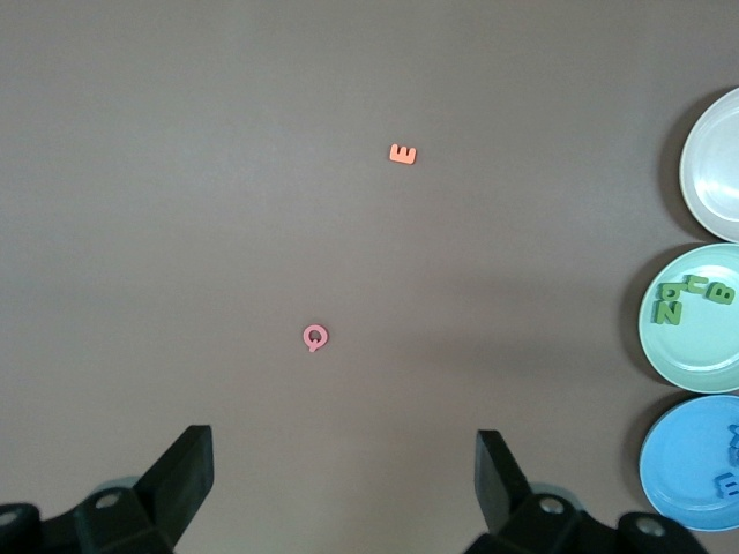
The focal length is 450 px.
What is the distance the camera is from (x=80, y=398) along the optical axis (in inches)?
25.67

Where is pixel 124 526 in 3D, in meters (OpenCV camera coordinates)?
(-0.052, 0.052, 0.093)

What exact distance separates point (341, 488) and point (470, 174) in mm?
482

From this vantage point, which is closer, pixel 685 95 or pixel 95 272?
pixel 685 95

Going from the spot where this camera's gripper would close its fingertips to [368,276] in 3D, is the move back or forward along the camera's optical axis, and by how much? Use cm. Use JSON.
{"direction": "forward", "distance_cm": 44.4}

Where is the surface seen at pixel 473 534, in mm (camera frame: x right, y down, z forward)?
(149, 374, 656)

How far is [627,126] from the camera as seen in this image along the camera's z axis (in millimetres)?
567

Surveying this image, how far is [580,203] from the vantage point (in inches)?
22.96

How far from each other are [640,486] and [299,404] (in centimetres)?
50.2

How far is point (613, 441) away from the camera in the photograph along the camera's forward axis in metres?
0.63

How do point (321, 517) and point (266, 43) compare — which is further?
point (321, 517)

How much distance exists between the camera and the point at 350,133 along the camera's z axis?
0.58 m

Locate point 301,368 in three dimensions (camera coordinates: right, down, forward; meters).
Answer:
(-0.100, 0.122, 0.631)

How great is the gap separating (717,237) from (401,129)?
439 millimetres

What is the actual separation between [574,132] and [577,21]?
0.13 metres

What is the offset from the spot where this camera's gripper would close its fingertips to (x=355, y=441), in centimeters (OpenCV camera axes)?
(-1.6, 16.7, 47.9)

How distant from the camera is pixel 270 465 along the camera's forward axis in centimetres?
65.4

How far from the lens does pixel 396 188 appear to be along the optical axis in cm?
59.1

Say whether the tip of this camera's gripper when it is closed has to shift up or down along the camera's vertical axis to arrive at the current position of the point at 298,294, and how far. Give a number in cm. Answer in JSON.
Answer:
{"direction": "up", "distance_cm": 4.5}

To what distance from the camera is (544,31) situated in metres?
0.56

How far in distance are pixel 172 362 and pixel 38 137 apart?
355mm

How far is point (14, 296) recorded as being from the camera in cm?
63.4

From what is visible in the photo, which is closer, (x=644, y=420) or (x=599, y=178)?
(x=599, y=178)

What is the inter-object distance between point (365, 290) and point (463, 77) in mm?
302

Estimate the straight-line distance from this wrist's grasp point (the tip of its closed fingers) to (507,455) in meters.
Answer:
0.06
